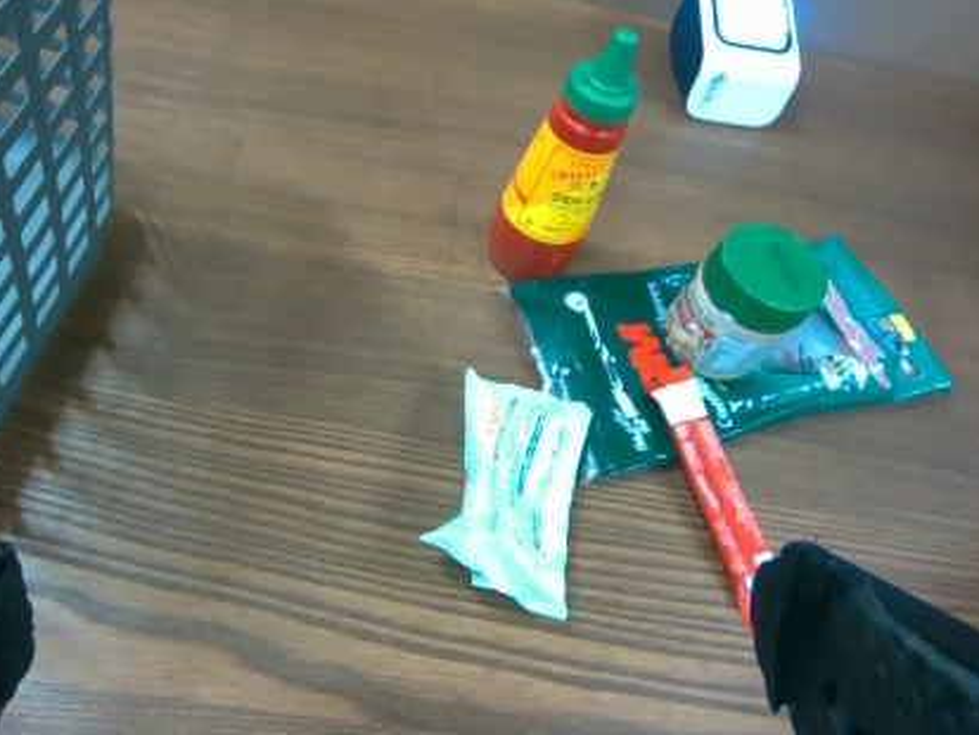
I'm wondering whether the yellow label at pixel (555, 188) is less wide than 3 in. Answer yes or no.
yes
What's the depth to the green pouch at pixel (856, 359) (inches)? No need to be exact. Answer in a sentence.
The green pouch at pixel (856, 359) has a depth from the camera of 20 in.
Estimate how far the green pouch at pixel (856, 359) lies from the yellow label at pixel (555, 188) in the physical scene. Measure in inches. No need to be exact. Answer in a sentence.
The segment joining the yellow label at pixel (555, 188) and the green pouch at pixel (856, 359) has a length of 10 in.
